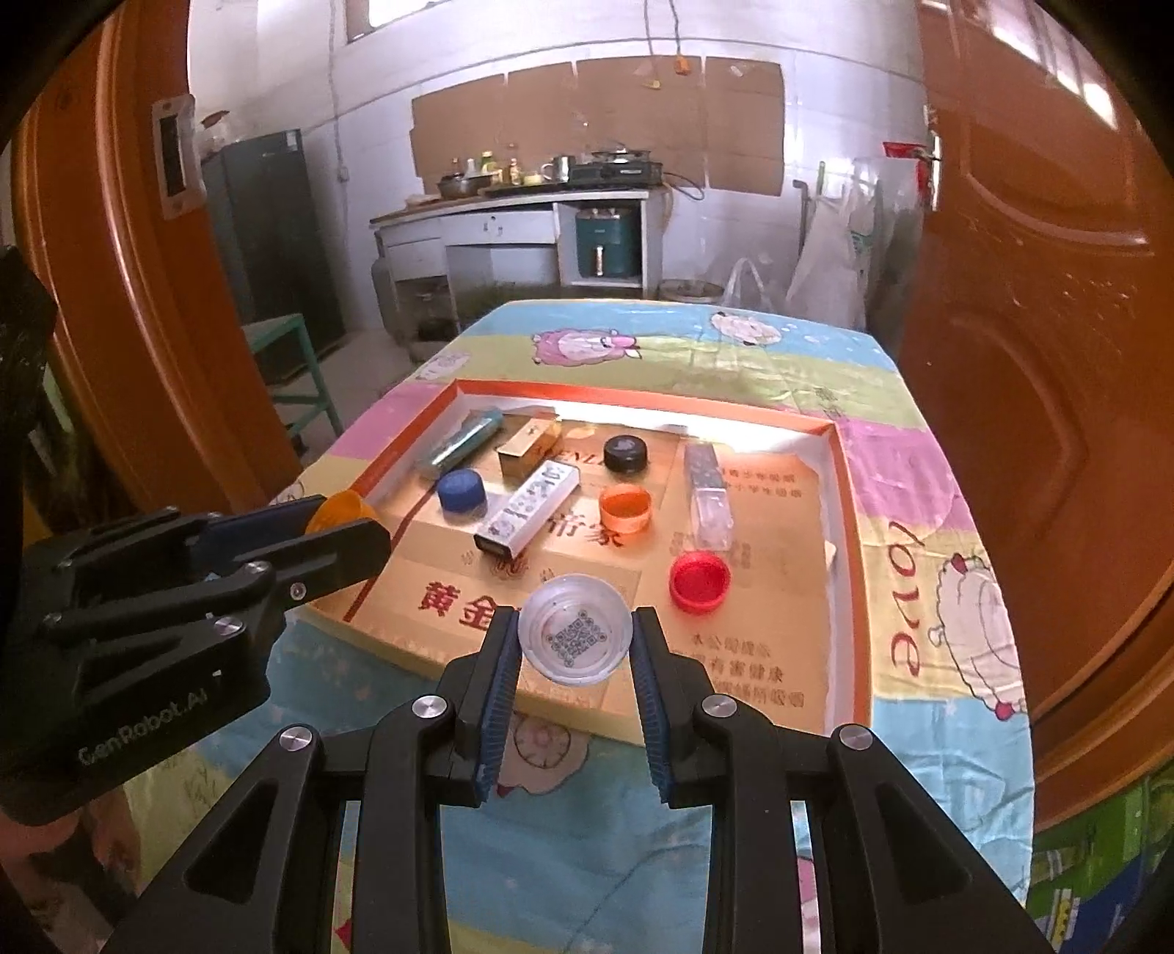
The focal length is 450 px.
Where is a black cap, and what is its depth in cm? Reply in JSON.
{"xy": [625, 455], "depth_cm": 29.6}
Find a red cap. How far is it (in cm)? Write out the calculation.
Pixel: (698, 577)
Opposite edges: (669, 582), (730, 582)
Size in the image = 730 - 669 = 61 px
True size ~ 3.1 cm
Distance from the camera = focal length * true size / size in the image = 450 * 3.1 / 61 = 22.9 cm
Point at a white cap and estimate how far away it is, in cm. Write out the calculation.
Pixel: (577, 621)
Opposite edges: (536, 589), (615, 668)
Size in the image = sqrt((615 - 536)**2 + (668 - 589)**2) = 112 px
True size ~ 3.0 cm
Distance from the camera = focal length * true size / size in the image = 450 * 3.0 / 112 = 12.1 cm
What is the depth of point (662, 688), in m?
0.085
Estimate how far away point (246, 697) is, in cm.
6.9
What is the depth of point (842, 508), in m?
0.234
